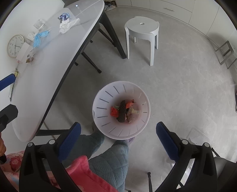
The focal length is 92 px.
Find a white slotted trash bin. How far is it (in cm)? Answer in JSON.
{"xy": [103, 94], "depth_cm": 43.8}
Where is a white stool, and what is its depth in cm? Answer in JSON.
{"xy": [142, 34], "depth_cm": 54.5}
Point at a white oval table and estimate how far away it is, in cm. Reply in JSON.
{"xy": [44, 71], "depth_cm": 23.4}
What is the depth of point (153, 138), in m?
0.778
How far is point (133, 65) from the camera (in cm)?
95.8
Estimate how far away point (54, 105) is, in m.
1.150
